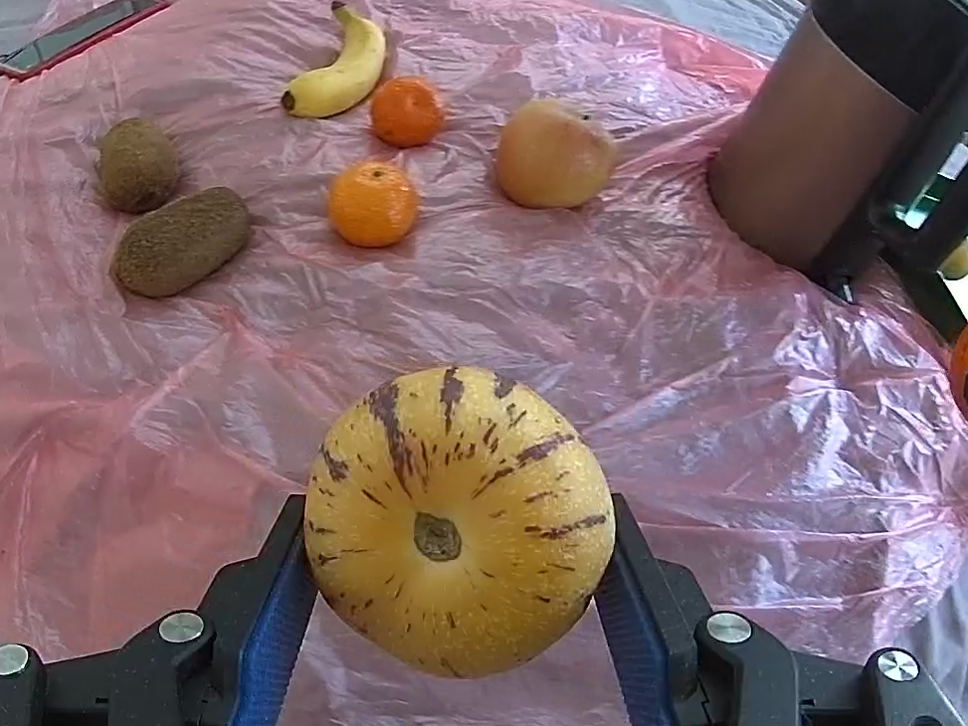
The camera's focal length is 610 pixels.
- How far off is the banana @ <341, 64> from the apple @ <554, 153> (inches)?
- 6.3 in
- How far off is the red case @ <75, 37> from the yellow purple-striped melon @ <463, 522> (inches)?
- 21.2 in
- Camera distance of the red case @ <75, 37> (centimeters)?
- 40.3 cm
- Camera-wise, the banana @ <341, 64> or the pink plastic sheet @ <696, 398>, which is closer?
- the pink plastic sheet
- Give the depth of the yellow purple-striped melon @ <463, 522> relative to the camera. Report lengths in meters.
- 0.091 m
